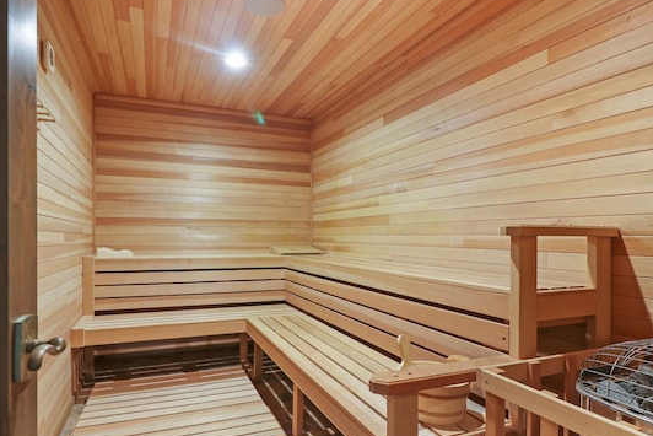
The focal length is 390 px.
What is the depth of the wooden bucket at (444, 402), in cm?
144.4
